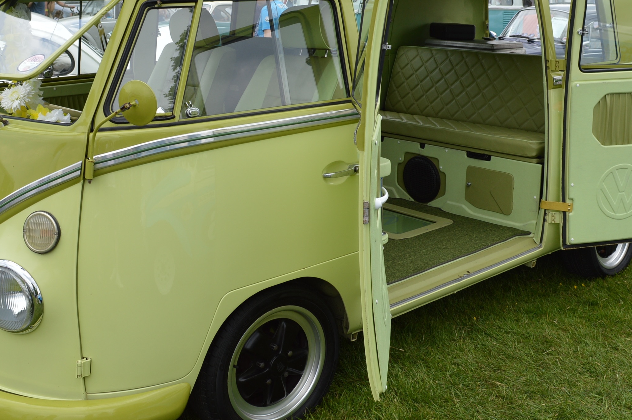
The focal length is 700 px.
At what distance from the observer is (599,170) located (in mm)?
4096

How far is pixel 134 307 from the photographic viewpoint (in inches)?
98.1

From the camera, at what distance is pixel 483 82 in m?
4.90

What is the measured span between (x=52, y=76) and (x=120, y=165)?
162 cm

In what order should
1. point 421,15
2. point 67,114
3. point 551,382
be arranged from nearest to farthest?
1. point 67,114
2. point 551,382
3. point 421,15

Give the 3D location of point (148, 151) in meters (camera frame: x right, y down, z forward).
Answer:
(-0.59, -0.21, 2.46)

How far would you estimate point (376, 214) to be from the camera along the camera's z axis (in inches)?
107

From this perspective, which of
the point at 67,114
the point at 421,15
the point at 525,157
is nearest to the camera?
the point at 67,114

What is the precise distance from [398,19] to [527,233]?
6.41 ft

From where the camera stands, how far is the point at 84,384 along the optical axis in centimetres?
249

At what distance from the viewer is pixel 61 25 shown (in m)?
2.75

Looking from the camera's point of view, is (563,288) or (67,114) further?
(563,288)

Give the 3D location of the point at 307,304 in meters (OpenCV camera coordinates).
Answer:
(-0.04, 0.41, 3.03)

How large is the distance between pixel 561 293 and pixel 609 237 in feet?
1.89

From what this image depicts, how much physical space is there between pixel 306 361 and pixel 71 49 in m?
1.94

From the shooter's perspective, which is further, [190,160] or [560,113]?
[560,113]

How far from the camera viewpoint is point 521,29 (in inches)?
353

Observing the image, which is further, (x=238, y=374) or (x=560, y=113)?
(x=560, y=113)

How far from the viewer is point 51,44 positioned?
8.45 feet

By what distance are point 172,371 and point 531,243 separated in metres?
2.47

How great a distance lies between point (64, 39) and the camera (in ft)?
8.21

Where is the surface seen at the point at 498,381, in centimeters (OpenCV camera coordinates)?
(93, 87, 361)

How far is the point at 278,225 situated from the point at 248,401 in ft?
2.69
